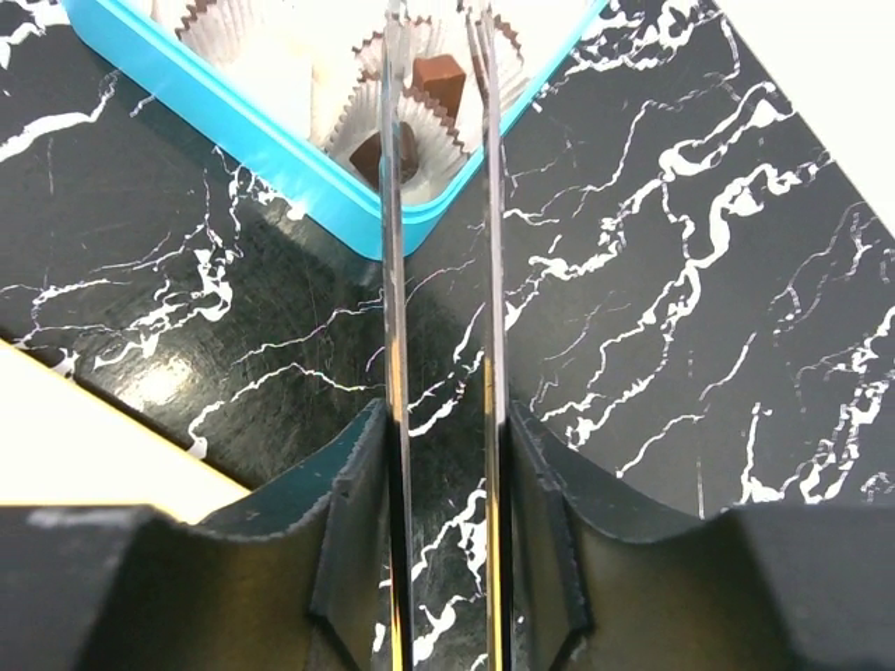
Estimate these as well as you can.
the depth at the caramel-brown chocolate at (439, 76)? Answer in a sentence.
From the look of it, the caramel-brown chocolate at (439, 76) is 0.232 m from the camera.
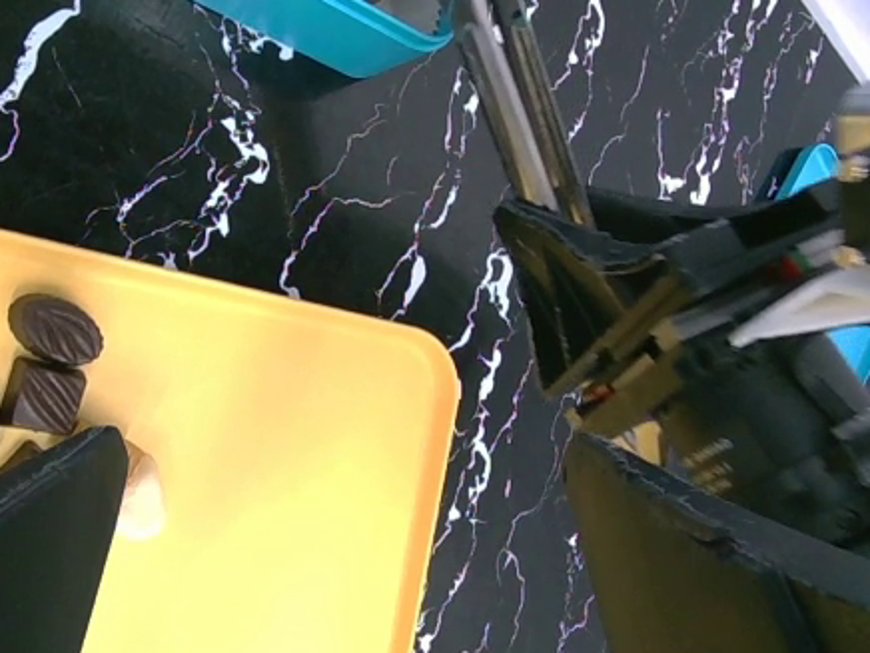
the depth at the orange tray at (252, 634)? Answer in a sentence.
From the look of it, the orange tray at (252, 634) is 0.357 m from the camera.
